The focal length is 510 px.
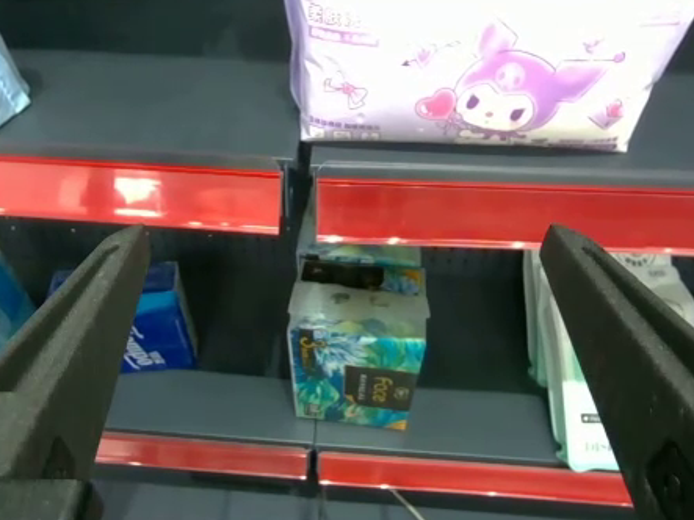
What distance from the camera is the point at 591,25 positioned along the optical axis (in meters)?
0.27

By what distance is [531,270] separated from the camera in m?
0.71

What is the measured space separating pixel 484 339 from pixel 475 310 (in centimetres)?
4.7

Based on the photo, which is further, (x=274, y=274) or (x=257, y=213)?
(x=274, y=274)

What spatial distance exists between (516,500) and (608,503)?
0.340ft

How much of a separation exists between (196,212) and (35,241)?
52.8 cm

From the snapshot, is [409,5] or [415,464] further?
[415,464]

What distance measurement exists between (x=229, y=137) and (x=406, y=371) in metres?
0.31

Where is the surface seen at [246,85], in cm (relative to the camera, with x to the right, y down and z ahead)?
(-7.6, -13.0, 37.4)

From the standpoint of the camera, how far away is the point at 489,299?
76.8 centimetres

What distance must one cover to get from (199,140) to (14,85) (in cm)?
13.8

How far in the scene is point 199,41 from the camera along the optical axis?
41.9 cm

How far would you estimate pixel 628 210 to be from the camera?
0.32 metres

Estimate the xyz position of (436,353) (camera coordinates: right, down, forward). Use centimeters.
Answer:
(11.8, 12.7, 71.0)

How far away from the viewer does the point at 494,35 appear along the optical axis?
0.27m

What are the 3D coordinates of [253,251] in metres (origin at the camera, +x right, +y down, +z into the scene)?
(-0.150, -0.013, 0.789)

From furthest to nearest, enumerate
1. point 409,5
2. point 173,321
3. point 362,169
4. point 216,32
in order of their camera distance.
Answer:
point 173,321
point 216,32
point 362,169
point 409,5

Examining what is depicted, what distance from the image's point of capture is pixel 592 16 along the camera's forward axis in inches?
10.41

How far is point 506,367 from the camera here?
0.70m

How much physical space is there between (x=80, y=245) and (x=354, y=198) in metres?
0.56

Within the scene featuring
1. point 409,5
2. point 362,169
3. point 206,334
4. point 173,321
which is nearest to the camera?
point 409,5

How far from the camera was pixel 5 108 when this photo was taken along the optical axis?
32.5 centimetres

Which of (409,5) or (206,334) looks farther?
(206,334)
